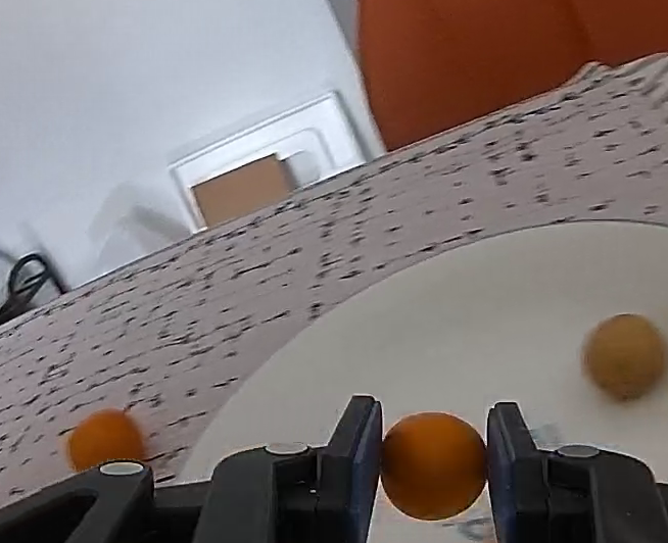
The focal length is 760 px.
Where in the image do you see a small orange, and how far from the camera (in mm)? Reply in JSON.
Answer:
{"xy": [434, 464], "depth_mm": 122}

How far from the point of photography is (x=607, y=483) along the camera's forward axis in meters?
0.087

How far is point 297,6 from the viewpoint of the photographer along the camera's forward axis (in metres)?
1.667

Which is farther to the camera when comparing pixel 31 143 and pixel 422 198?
pixel 31 143

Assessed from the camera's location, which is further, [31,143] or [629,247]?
[31,143]

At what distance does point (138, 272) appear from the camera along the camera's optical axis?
1.960ft

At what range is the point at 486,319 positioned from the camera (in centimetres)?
28.3

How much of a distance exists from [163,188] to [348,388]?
169.8 centimetres

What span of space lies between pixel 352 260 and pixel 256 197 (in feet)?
4.700

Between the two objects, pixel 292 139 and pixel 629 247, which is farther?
pixel 292 139

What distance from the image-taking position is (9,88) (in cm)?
181.2

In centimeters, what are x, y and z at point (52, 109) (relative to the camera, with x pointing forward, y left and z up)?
(183.3, 72.9, 40.1)

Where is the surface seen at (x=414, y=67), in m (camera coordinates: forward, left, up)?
(0.709, -0.074, 0.195)

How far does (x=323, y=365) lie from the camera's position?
293mm

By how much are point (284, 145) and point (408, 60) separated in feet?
3.657

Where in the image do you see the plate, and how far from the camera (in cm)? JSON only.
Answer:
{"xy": [501, 296], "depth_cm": 28.3}

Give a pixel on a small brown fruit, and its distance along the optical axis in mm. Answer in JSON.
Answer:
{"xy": [625, 357], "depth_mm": 223}

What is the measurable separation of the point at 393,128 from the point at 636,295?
0.480 m

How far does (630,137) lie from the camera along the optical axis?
1.294 ft

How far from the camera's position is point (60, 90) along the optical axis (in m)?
1.806
